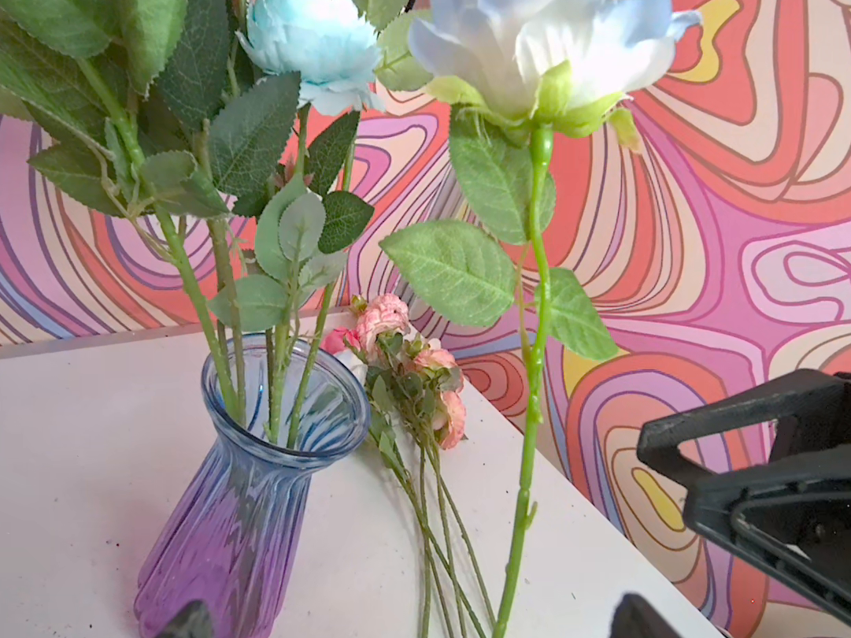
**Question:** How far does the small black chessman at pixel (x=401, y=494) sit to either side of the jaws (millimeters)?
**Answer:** Not in this picture.

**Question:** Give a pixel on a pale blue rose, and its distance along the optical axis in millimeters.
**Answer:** (x=547, y=23), 163 millimeters

